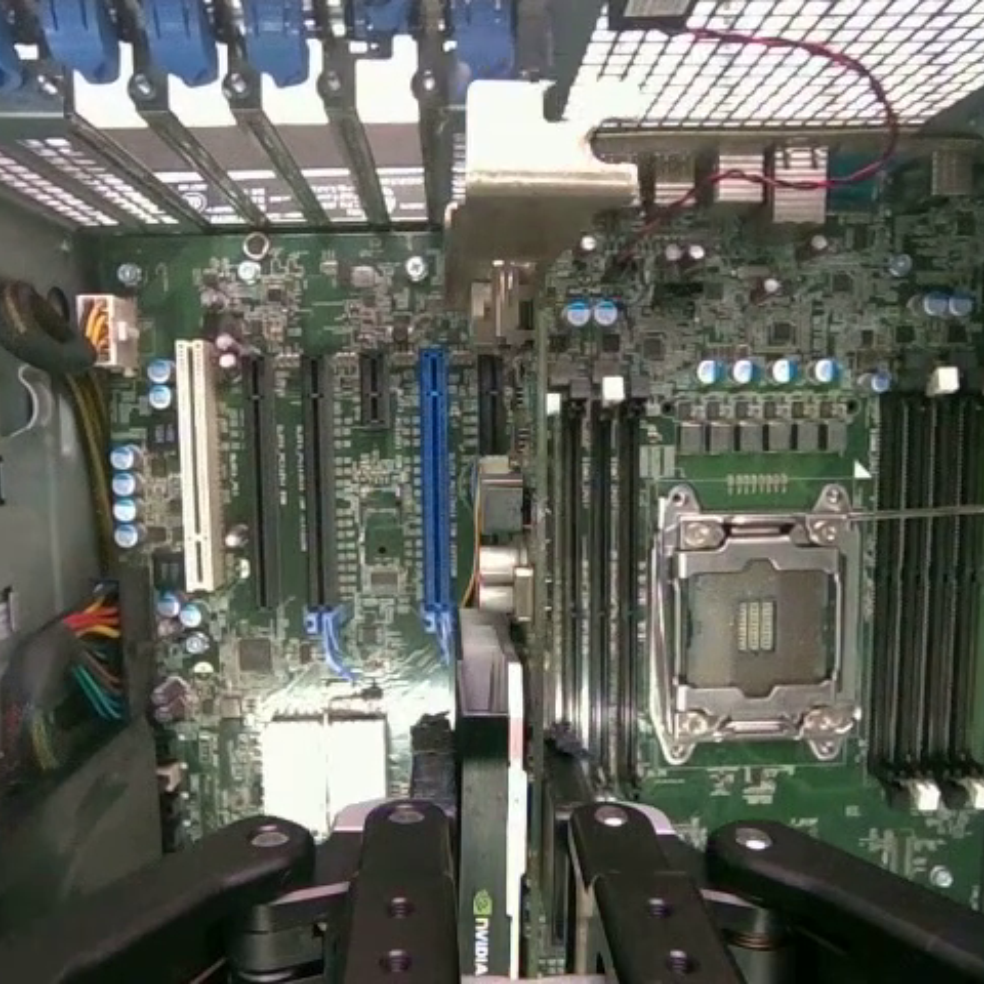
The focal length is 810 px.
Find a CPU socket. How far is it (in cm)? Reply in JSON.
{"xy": [751, 589], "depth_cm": 29.0}
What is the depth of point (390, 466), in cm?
28.7
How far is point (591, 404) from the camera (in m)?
0.282
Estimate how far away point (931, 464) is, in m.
0.287
